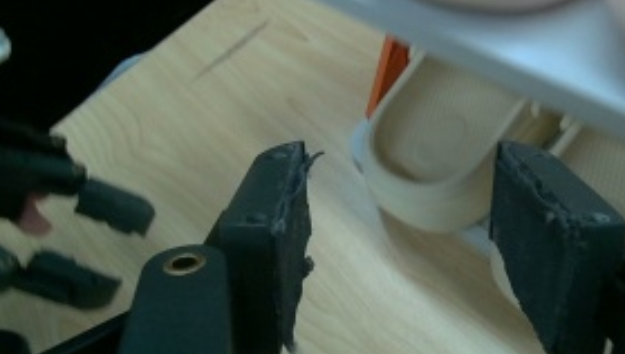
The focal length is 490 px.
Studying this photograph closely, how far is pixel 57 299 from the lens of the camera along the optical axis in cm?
23.5

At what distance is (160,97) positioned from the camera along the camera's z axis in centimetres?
43.4

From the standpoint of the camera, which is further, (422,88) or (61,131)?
(61,131)

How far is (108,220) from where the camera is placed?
0.284m

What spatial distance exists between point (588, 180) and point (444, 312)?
0.107m

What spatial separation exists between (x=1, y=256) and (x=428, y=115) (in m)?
0.224

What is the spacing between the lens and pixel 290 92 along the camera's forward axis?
1.291 ft

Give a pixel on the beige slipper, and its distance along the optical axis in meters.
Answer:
(437, 164), 0.277 meters

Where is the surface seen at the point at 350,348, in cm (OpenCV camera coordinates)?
(2.3, 9.7, 28.1)

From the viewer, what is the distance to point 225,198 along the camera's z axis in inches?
14.20

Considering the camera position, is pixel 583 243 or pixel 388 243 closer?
pixel 583 243

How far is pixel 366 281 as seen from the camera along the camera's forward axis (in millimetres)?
298

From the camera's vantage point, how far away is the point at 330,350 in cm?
28.4

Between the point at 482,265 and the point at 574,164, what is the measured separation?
0.260ft

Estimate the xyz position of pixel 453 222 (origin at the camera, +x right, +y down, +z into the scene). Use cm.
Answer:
(8.0, 2.6, 26.9)

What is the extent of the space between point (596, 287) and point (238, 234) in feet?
0.177

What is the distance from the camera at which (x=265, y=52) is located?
42.6cm

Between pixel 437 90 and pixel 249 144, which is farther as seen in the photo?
pixel 249 144
